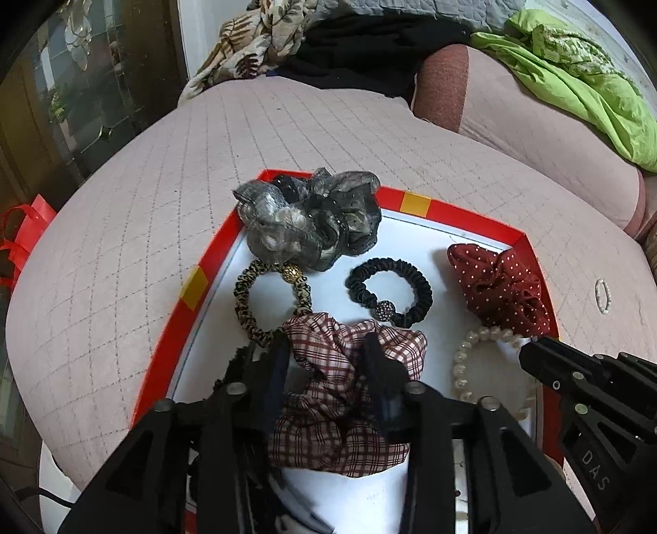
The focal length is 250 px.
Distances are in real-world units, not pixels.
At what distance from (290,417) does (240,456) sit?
4.7cm

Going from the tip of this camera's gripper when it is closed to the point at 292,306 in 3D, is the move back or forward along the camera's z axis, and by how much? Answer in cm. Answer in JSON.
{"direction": "forward", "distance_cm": 3.1}

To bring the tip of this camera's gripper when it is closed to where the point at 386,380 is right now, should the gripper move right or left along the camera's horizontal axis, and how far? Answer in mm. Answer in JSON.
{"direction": "right", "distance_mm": 21}

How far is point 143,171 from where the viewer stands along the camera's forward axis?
27.5 cm

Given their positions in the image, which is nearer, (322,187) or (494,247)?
(322,187)

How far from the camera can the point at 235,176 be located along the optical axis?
0.836 ft

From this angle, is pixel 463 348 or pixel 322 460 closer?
pixel 322 460

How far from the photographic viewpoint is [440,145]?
342 mm

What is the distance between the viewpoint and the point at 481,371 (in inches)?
5.48

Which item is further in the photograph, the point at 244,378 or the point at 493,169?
the point at 493,169

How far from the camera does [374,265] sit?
0.587 feet

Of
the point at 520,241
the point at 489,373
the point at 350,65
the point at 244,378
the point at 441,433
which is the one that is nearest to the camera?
the point at 441,433

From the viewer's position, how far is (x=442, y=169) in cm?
29.3

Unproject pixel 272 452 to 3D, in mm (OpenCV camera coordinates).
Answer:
(-23, 75, 86)

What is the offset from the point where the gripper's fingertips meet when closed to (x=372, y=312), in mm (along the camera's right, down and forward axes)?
(30, -10, 31)

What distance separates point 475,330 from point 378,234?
0.11m

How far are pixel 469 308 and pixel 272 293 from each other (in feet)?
0.44

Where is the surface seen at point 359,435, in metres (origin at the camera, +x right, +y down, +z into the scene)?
(0.015, 0.072, 0.097)

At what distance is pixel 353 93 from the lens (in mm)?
418

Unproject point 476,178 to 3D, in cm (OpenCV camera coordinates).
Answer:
(20.9, -13.4, 29.0)

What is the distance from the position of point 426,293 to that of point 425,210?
85 mm

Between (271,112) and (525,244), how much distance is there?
419 mm

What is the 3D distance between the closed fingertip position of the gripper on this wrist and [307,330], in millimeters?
20

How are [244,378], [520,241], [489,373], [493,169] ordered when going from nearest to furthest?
1. [244,378]
2. [489,373]
3. [520,241]
4. [493,169]

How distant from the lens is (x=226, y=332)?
14.9 centimetres

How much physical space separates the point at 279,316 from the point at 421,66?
586 millimetres

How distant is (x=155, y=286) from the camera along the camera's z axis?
0.555 feet
